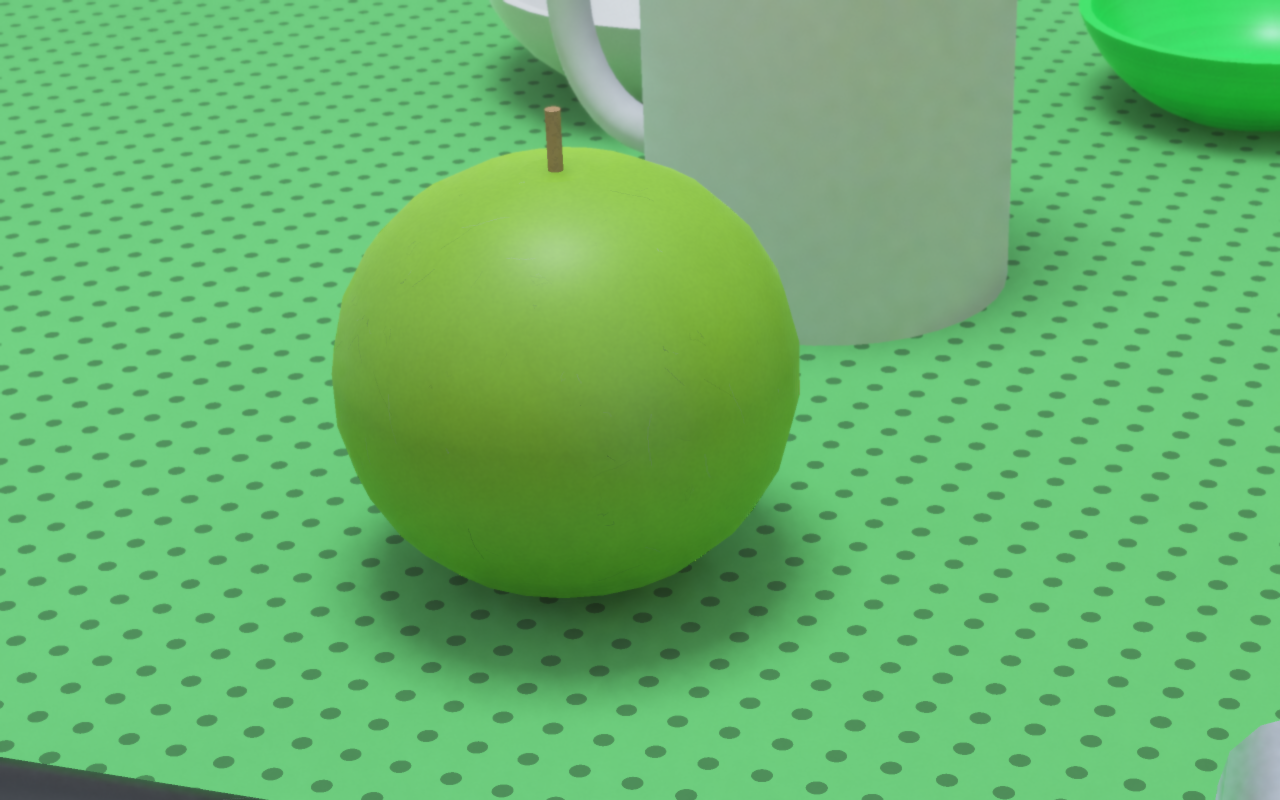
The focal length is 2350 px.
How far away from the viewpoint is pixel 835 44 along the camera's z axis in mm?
451

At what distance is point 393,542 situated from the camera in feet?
1.357

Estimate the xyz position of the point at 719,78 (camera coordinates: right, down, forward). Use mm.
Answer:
(16, -63, 462)

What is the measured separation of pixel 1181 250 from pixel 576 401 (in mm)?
211

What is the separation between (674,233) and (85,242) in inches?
8.81

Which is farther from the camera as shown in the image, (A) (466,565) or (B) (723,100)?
(B) (723,100)

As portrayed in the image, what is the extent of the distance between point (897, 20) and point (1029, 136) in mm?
142

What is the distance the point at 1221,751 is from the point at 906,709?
0.047m

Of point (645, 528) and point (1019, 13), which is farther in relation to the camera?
point (1019, 13)

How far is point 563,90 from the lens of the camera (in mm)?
629

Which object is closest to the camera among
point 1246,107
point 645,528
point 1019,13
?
point 645,528

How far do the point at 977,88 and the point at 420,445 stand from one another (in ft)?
0.532

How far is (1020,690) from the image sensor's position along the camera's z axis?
0.365m

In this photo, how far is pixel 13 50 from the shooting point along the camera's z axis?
677mm

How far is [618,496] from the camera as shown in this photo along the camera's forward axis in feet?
1.177

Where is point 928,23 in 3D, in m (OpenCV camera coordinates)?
(0.056, -0.073, 0.453)

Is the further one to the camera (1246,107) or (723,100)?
(1246,107)

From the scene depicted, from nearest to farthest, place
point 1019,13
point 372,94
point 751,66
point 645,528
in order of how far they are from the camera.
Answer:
point 645,528
point 751,66
point 372,94
point 1019,13

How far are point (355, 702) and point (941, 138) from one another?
0.174 m

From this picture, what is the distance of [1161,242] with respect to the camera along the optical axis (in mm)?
522

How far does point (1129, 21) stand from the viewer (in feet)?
2.016

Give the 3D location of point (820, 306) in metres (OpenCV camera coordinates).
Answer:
(0.037, -0.019, 0.476)

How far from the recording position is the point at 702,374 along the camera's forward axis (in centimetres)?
35.9
